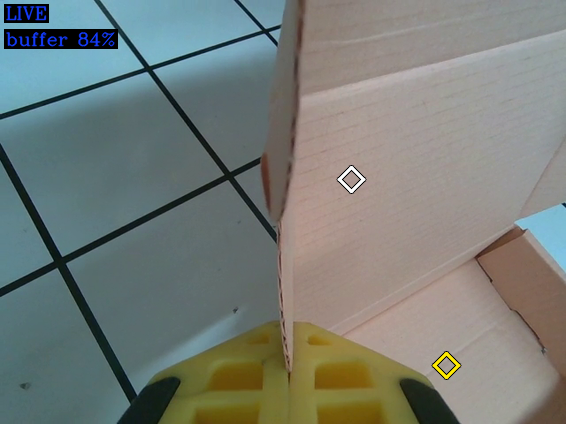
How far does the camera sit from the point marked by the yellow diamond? I'd say 18.2 centimetres.
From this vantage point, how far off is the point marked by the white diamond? 8.7 centimetres from the camera.
